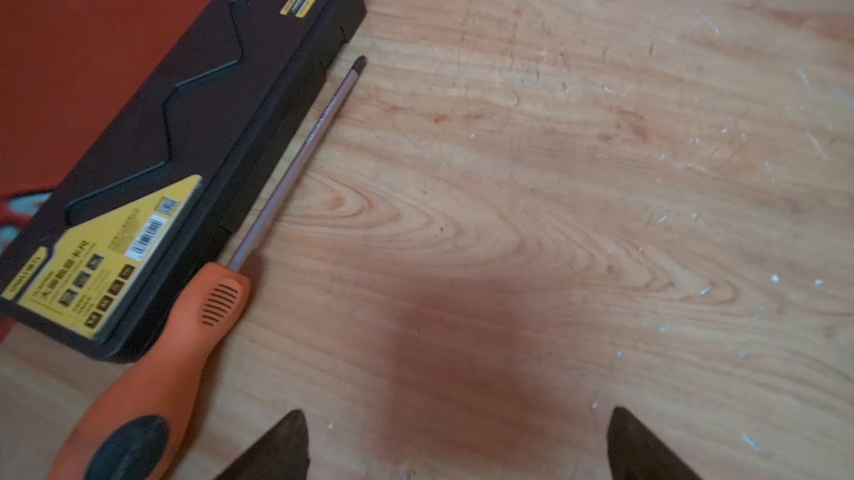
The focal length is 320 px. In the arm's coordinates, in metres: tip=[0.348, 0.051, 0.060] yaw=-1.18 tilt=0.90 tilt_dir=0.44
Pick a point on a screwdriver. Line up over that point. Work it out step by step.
Screwdriver: pixel (115, 456)
Spot straight below the gripper: (462, 416)
Error right in the image ~ -0.128 m
Error up in the image ~ -0.012 m
Image right, in the arm's axes = (cos(yaw), sin(yaw)) = (cos(-1.18), sin(-1.18)) = (0.381, -0.925)
Image up, in the arm's axes = (-sin(yaw), cos(yaw)) = (0.925, 0.381)
Move = error right * image right + error up * image up = -0.128 * (0.381, -0.925) + (-0.012) * (0.925, 0.381) = (-0.060, 0.114) m
Target = tip + move = (0.348, 0.051) + (-0.060, 0.114) = (0.288, 0.165) m
Distance to move = sqrt((-0.060)**2 + 0.114**2) = 0.129 m
Lined up before the move (within 0.02 m)? 0.129 >= 0.02, so no
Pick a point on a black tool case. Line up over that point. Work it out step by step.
Black tool case: pixel (153, 199)
Spot straight below the gripper: (462, 416)
Error right in the image ~ -0.155 m
Error up in the image ~ 0.093 m
Image right, in the arm's axes = (cos(yaw), sin(yaw)) = (cos(-1.18), sin(-1.18)) = (0.381, -0.925)
Image up, in the arm's axes = (-sin(yaw), cos(yaw)) = (0.925, 0.381)
Move = error right * image right + error up * image up = -0.155 * (0.381, -0.925) + 0.093 * (0.925, 0.381) = (0.027, 0.179) m
Target = tip + move = (0.348, 0.051) + (0.027, 0.179) = (0.375, 0.230) m
Distance to move = sqrt(0.027**2 + 0.179**2) = 0.181 m
Lined up before the move (within 0.02 m)? 0.181 >= 0.02, so no
